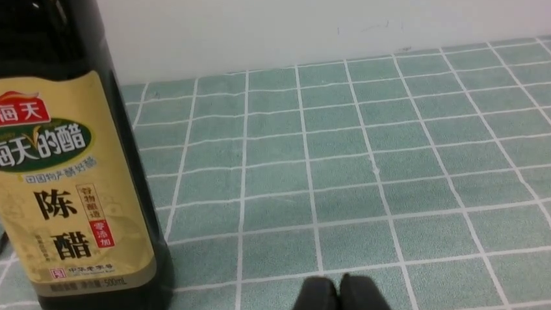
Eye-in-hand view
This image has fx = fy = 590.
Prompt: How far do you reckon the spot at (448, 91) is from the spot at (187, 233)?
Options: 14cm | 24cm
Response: 24cm

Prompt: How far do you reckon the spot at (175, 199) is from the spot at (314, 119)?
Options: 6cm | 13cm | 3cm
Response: 13cm

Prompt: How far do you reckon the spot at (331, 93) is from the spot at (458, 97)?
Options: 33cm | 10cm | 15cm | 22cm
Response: 10cm

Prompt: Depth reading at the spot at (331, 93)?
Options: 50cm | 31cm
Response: 50cm

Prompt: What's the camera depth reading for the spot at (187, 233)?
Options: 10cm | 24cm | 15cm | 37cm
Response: 37cm

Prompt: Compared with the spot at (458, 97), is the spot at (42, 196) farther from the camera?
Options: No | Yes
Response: No

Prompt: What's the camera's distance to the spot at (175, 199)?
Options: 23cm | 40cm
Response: 40cm

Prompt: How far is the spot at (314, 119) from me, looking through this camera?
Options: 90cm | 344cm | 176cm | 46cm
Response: 46cm

